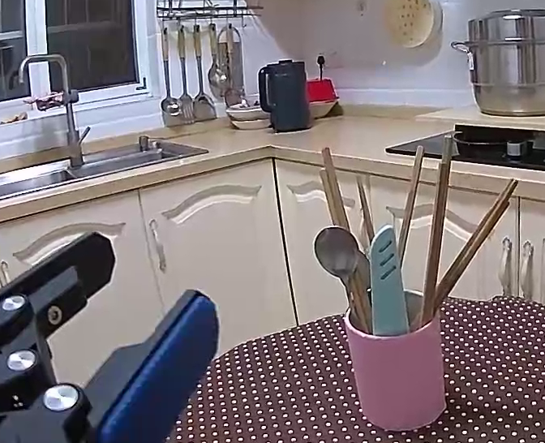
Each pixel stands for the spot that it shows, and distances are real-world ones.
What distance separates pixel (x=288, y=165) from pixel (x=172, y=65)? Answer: 0.73 m
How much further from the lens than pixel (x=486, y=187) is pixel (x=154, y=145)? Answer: 0.84 m
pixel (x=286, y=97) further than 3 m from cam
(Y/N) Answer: N
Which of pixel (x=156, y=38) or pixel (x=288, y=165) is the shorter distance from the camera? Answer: pixel (x=288, y=165)
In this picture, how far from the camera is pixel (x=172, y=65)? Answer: 1.84 m
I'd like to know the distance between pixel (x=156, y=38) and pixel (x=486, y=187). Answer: 1.40 m
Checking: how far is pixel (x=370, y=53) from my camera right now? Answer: 1.83 m
